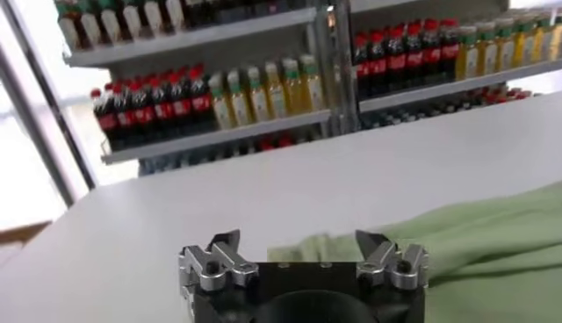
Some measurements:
How far apart, point to point, are point [328, 33] and point [37, 43]? (in centimetres) 151.8 centimetres.
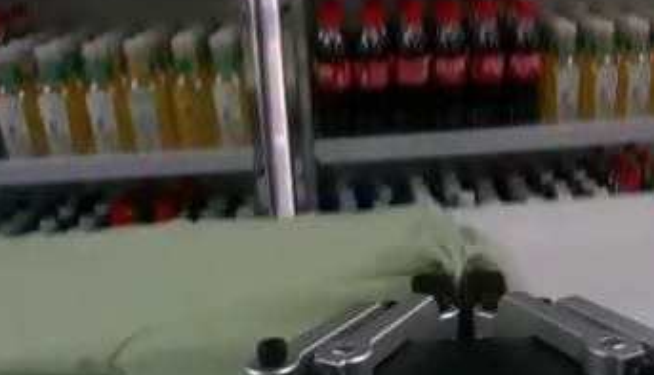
How far apart, point to point, are point [378, 267] and point [565, 273]? (in centimetres) 15.7 centimetres.
